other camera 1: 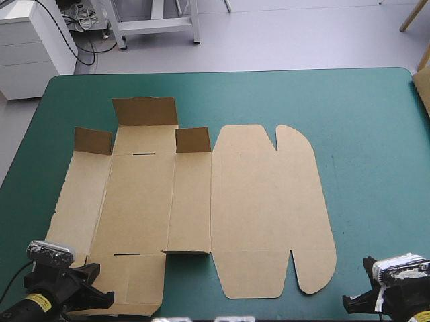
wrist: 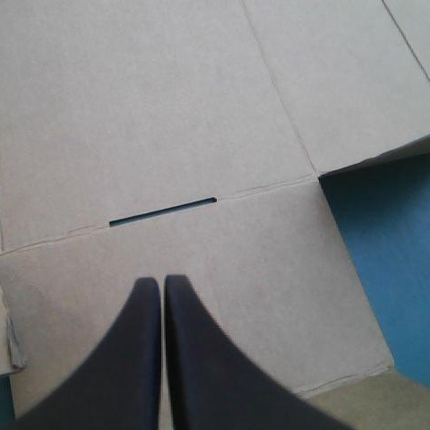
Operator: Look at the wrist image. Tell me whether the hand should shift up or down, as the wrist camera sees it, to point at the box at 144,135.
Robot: up
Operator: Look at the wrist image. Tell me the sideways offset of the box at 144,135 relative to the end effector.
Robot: 0.008 metres left
